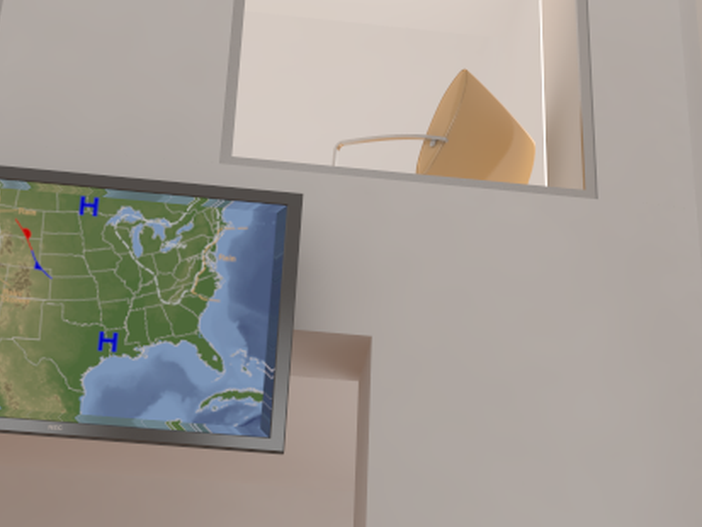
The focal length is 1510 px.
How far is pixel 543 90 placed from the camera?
17.8 ft

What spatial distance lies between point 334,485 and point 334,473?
0.15 m

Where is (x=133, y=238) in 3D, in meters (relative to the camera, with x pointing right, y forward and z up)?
(-0.67, 4.66, 0.08)

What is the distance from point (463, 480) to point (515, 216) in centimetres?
98

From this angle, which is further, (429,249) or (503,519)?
(429,249)

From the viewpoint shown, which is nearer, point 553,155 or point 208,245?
point 208,245

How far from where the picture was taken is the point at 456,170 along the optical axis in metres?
5.21

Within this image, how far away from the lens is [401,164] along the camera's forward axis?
5.20 m

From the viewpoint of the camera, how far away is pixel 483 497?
4.61m

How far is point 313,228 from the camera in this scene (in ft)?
16.4

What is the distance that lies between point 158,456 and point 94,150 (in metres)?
2.21

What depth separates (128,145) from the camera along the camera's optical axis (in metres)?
5.08

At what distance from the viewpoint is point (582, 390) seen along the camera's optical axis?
4.83m

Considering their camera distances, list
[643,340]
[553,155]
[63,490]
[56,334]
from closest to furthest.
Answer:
[56,334] < [643,340] < [553,155] < [63,490]

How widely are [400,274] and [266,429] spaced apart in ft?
2.45

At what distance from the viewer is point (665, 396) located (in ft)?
15.9

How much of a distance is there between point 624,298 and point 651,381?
31 centimetres

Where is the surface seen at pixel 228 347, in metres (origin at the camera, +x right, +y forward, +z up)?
(-0.37, 4.61, -0.26)

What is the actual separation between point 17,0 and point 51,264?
1.19 m

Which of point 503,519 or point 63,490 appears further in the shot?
point 63,490

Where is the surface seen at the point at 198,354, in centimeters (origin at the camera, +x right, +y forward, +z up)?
(-47, 459, -28)

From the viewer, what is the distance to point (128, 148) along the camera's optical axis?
16.6ft

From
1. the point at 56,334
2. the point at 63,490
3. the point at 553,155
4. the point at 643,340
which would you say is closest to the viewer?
the point at 56,334
